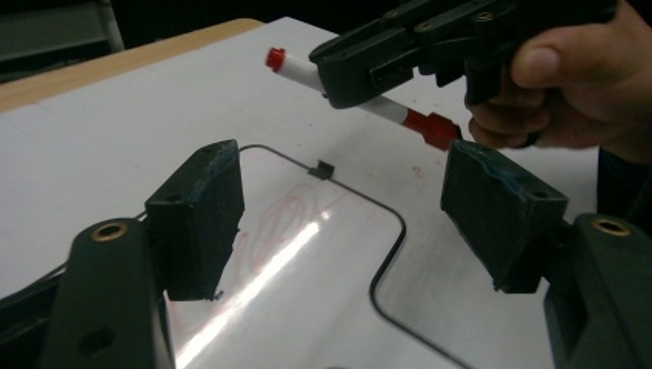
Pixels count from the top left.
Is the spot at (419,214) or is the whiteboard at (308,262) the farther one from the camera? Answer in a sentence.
For the spot at (419,214) versus the whiteboard at (308,262), the deeper object is the spot at (419,214).

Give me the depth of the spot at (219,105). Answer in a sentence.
The spot at (219,105) has a depth from the camera of 356 mm.

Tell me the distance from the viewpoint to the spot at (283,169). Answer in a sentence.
The spot at (283,169) lies at roughly 283 mm from the camera.

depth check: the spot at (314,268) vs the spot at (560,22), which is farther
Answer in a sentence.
Ranking the spot at (314,268) and the spot at (560,22) by depth, the farther comes out as the spot at (314,268).

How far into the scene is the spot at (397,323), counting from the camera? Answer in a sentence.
The depth of the spot at (397,323) is 194 mm.

